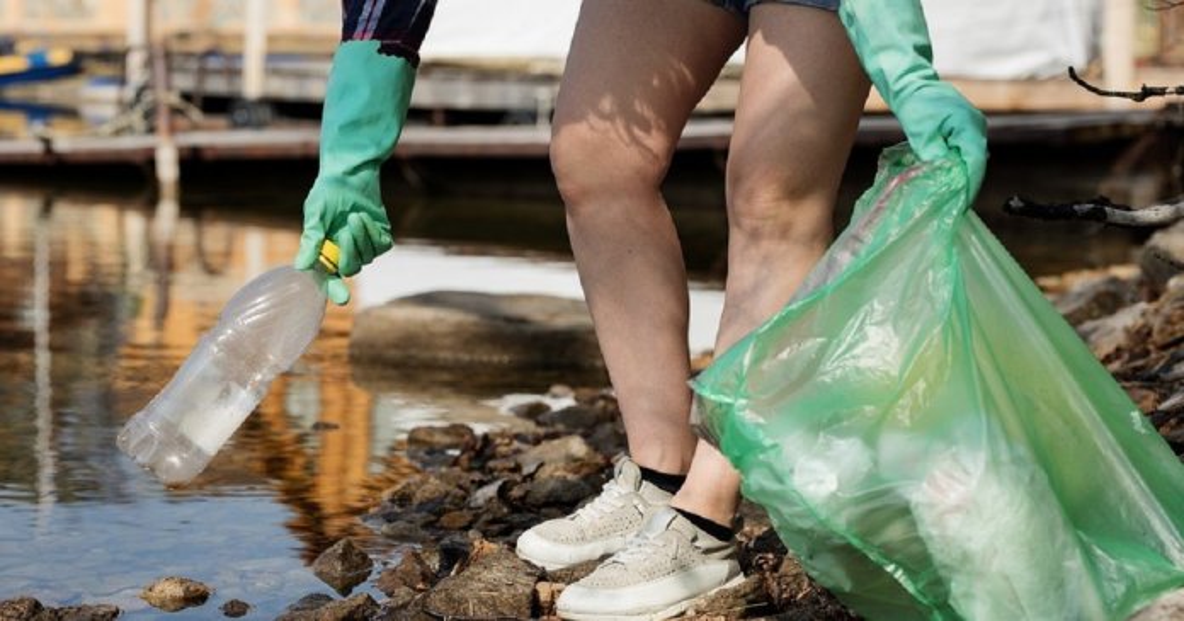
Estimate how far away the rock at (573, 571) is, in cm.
387.7
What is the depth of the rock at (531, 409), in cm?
647.5
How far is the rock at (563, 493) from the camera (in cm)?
494.9
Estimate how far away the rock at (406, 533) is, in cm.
459.8
